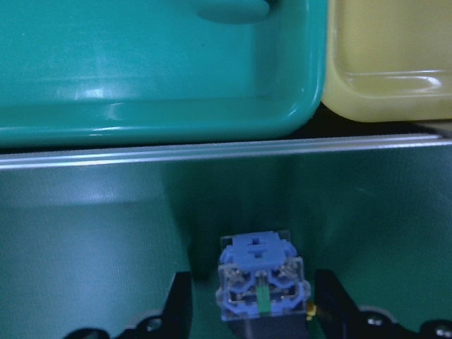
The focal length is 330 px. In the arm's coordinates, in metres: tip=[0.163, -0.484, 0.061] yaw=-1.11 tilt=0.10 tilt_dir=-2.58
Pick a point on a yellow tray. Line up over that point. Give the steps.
Yellow tray: at (390, 56)
Going straight down, the gripper lands at: (251, 287)
Error right in the picture ≈ 0.087 m
Error up in the picture ≈ 0.112 m
Picture right, in the arm's axes = (cos(yaw), sin(yaw)) = (cos(-1.11), sin(-1.11)) = (0.445, -0.896)
Picture up, in the arm's axes = (-sin(yaw), cos(yaw)) = (0.896, 0.445)
Move = error right × picture right + error up × picture up = 0.087 × (0.445, -0.896) + 0.112 × (0.896, 0.445) = (0.139, -0.028) m
Target = tip + move = (0.163, -0.484) + (0.139, -0.028) = (0.302, -0.512) m
Length of the move = √(0.139² + (-0.028)²) = 0.142 m
Lined up to begin with (within 0.02 m)? 0.142 ≥ 0.02, so no
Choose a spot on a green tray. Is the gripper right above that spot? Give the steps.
Green tray: at (116, 72)
Going straight down, the gripper lands at: (251, 287)
Error right in the picture ≈ -0.072 m
Error up in the picture ≈ 0.106 m
Picture right, in the arm's axes = (cos(yaw), sin(yaw)) = (cos(-1.11), sin(-1.11)) = (0.445, -0.896)
Picture up, in the arm's axes = (-sin(yaw), cos(yaw)) = (0.896, 0.445)
Move = error right × picture right + error up × picture up = -0.072 × (0.445, -0.896) + 0.106 × (0.896, 0.445) = (0.063, 0.112) m
Target = tip + move = (0.163, -0.484) + (0.063, 0.112) = (0.226, -0.372) m
Length of the move = √(0.063² + 0.112²) = 0.129 m
Lined up (within 0.02 m)? 0.129 ≥ 0.02, so no
